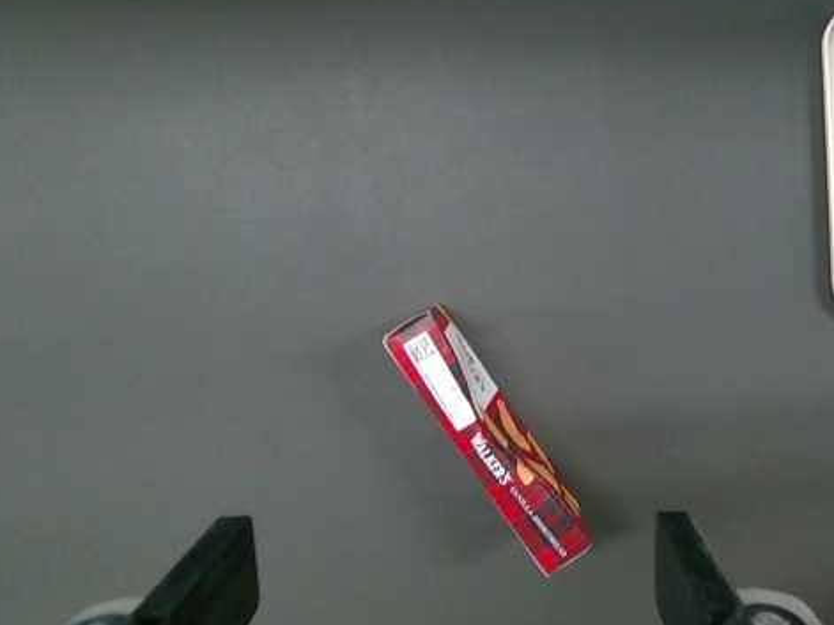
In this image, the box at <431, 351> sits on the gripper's left.
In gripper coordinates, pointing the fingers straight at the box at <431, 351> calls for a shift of 4 cm to the left and 4 cm down.
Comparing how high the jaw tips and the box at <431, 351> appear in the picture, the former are lower.
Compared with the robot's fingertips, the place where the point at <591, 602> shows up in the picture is lower.
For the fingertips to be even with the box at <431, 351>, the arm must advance 32 cm.
